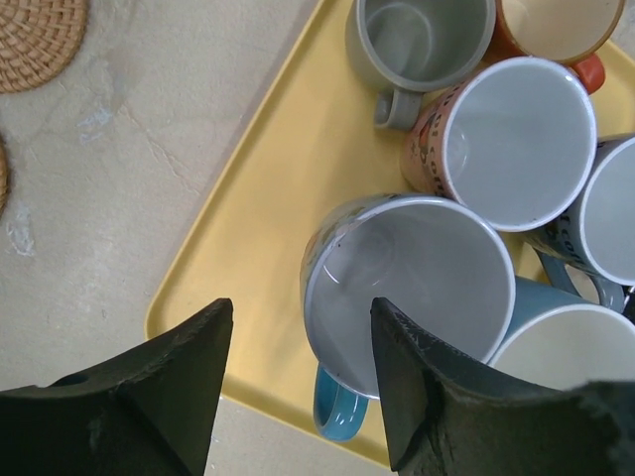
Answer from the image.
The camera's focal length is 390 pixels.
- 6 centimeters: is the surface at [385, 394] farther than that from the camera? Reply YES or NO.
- YES.
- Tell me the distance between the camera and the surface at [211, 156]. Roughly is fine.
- 23 centimeters.
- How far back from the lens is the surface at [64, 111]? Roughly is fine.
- 21 centimeters.
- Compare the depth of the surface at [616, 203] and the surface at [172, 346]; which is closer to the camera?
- The surface at [172, 346].
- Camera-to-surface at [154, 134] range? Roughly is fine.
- 22 centimeters.
